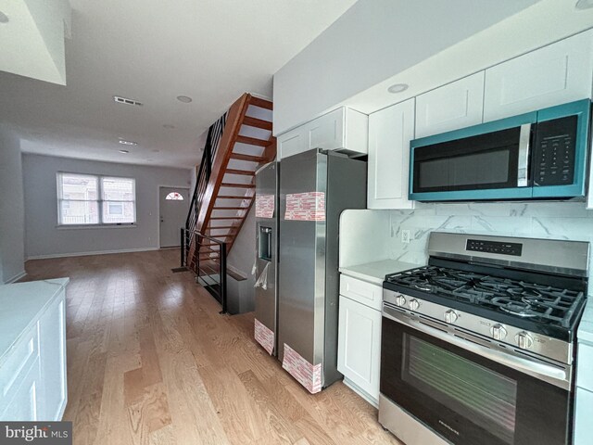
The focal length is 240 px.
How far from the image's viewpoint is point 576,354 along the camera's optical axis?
2.92ft

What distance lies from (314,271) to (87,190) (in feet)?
26.5

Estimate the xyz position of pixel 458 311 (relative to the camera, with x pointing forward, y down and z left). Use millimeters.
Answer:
(1149, 425, -768)

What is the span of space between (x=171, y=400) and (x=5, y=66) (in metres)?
2.37

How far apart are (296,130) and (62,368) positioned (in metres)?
2.41

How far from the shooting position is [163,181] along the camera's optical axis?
802cm

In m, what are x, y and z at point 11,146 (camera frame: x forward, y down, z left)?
(4.51, -1.41, 5.31)

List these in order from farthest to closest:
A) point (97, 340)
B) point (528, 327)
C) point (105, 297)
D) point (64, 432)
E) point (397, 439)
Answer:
1. point (105, 297)
2. point (97, 340)
3. point (397, 439)
4. point (64, 432)
5. point (528, 327)

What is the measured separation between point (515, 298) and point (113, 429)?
239 cm

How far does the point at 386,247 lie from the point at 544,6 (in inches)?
64.3

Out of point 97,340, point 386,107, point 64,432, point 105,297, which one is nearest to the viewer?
point 64,432

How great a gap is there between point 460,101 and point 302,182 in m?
1.10

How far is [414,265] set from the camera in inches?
76.7

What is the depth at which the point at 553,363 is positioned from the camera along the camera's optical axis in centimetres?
91

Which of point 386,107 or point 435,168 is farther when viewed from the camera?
point 386,107

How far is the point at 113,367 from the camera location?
208 centimetres

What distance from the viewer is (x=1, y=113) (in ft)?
11.8

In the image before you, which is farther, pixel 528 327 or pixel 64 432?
pixel 64 432

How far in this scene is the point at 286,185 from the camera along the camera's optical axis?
2.03 m

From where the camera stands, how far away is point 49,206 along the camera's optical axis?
21.1ft

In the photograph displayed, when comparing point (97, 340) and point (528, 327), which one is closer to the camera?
point (528, 327)

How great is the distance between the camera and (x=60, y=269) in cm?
540

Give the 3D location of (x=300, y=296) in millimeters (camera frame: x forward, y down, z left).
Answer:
(1912, 582, -33)
